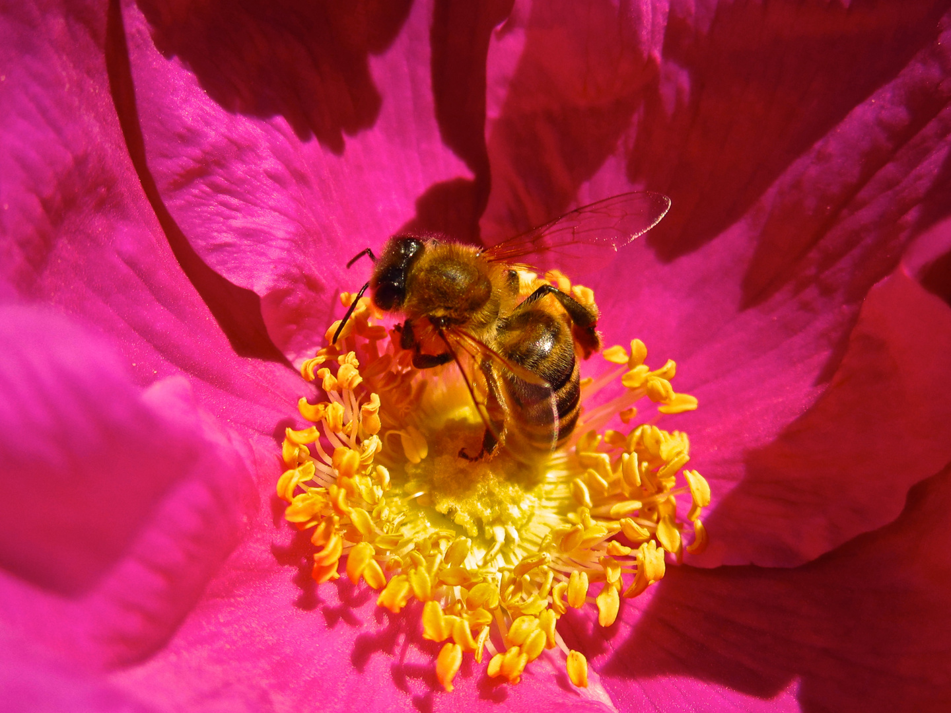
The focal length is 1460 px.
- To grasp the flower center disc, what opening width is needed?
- 21 mm
